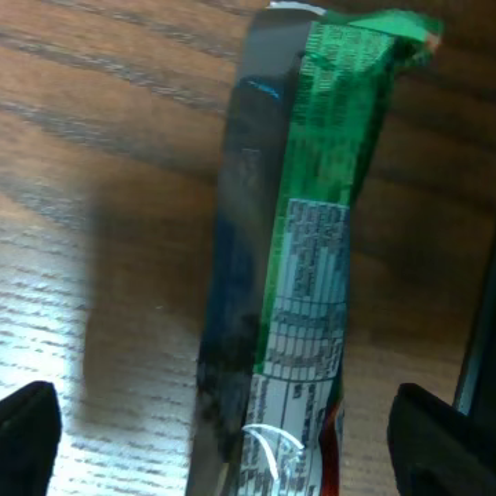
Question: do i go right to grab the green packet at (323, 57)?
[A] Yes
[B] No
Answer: A

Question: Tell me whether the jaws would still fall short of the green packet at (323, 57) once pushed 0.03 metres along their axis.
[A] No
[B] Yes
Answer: A

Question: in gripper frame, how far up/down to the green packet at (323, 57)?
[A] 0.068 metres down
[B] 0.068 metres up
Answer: B

